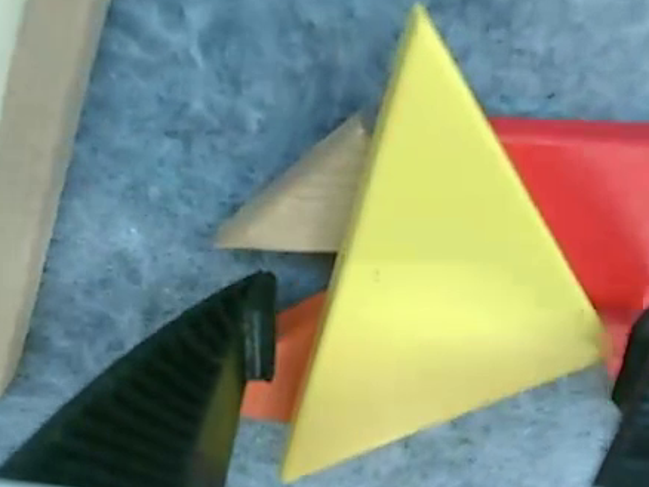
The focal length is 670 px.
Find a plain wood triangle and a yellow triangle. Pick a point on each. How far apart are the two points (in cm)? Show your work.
Plain wood triangle: pixel (301, 212), depth: about 11.2 cm
Yellow triangle: pixel (458, 308), depth: about 11.1 cm
Offset in the image plane: about 3.0 cm
Depth offset = 11.2 - 11.1 = 0.1 cm
Distance = sqrt(offset in the image plane^2 + depth offset^2) = sqrt(3.0^2 + 0.1^2) = 3.0 cm
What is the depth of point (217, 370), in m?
0.097
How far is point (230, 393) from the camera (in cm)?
10.1
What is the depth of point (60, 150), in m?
0.110
